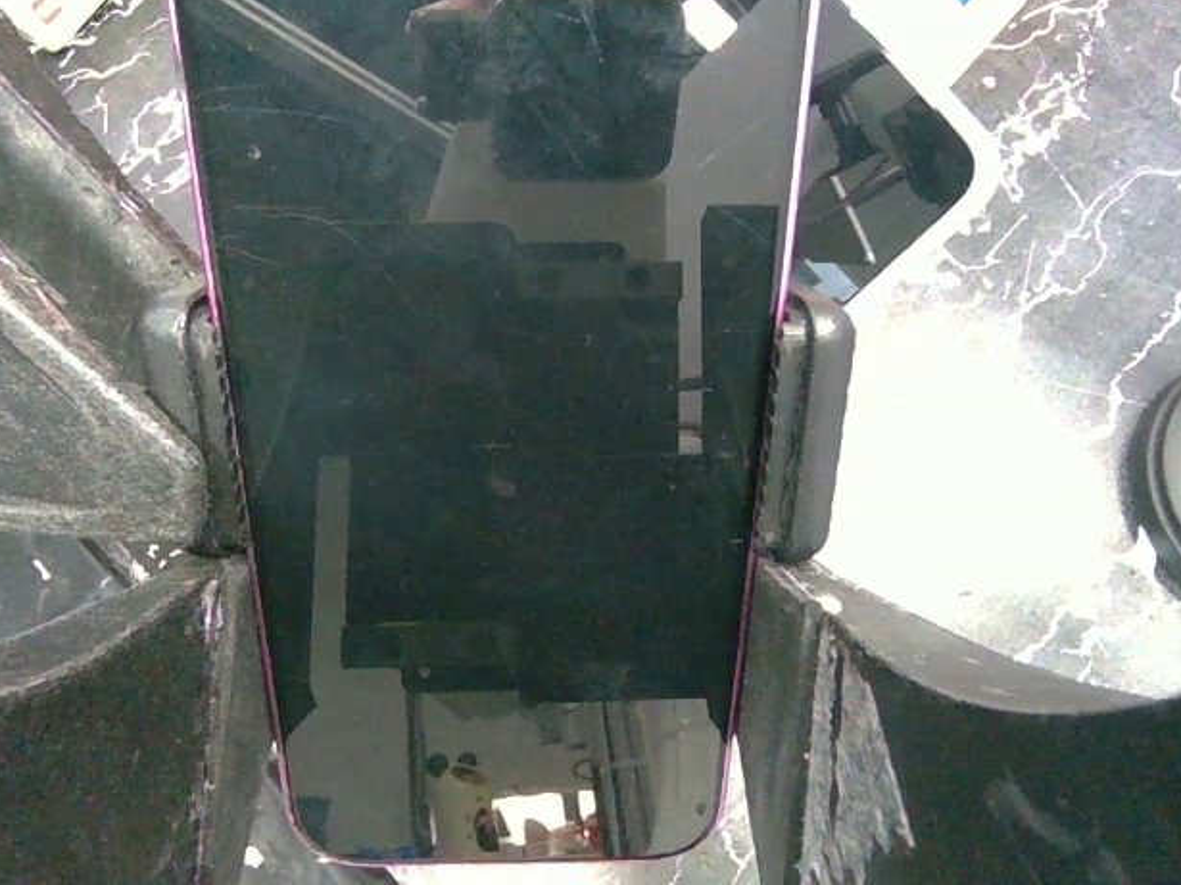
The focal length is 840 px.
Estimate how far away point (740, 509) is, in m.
0.113
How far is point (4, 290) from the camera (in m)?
0.091
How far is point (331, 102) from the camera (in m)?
0.093
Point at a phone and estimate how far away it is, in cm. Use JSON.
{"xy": [500, 146], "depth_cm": 9.5}
